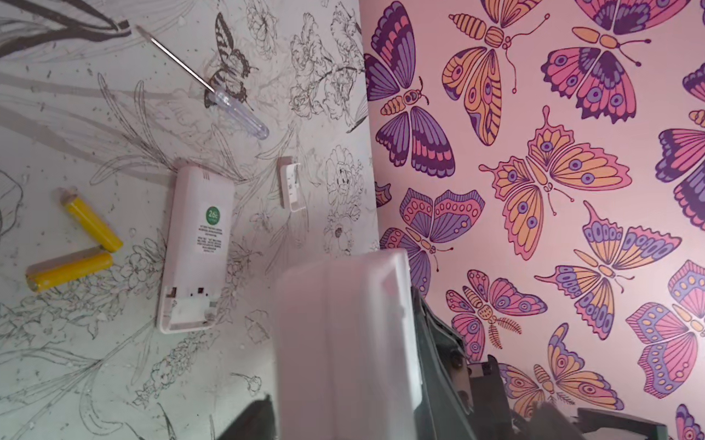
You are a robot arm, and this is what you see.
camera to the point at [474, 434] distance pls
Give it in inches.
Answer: 6.8 in
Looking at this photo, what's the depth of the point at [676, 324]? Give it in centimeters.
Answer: 60.6 cm
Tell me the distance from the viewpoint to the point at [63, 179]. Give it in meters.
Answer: 0.263 m
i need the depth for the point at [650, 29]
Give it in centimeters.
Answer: 53.1 cm
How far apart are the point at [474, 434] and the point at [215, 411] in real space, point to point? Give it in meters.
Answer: 0.285 m
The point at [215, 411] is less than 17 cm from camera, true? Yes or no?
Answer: no
